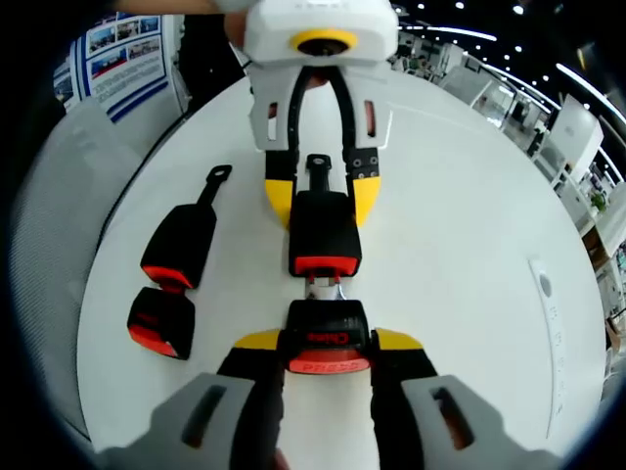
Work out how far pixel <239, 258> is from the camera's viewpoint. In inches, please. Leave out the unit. 6.4
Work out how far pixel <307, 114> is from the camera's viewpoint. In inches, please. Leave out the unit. 13.2
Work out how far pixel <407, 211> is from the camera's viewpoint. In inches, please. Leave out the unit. 8.1
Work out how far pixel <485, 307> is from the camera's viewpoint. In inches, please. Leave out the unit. 5.7
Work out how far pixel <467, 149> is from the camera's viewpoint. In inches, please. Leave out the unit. 13.4
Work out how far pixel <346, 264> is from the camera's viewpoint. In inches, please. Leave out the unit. 5.6
